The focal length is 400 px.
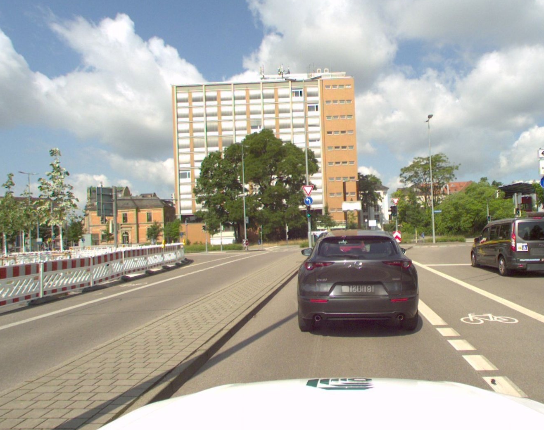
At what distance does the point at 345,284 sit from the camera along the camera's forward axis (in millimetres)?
5467

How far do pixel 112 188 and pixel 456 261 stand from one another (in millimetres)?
28861

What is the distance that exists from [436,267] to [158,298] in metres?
10.1

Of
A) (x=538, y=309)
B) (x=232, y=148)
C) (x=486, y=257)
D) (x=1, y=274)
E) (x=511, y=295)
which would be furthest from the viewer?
(x=232, y=148)

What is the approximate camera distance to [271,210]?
67343mm

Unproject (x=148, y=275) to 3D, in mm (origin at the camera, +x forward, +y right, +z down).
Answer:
(17713, -4993, 2531)

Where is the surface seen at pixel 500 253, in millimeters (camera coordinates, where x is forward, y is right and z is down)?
(11859, 7321, 1218)

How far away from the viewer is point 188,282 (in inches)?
532

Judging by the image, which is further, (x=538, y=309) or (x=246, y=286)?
(x=246, y=286)

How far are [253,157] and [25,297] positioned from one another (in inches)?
2352

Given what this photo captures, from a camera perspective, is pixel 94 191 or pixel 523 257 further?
pixel 94 191

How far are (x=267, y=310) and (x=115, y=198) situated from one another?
103ft

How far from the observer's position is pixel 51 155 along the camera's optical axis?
813 inches

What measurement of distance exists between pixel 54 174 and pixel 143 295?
1215 centimetres

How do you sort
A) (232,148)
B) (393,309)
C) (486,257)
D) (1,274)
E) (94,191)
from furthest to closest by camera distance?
(232,148)
(94,191)
(486,257)
(1,274)
(393,309)

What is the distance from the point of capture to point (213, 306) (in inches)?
298

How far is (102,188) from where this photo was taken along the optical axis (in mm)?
35959

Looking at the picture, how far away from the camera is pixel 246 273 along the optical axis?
1491cm

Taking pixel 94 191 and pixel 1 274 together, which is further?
pixel 94 191

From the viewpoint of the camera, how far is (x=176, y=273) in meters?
18.0

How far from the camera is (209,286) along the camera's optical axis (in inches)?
476

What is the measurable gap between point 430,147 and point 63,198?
1227 inches

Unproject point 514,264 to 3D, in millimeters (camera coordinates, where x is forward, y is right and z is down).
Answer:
(10803, 7138, 1450)
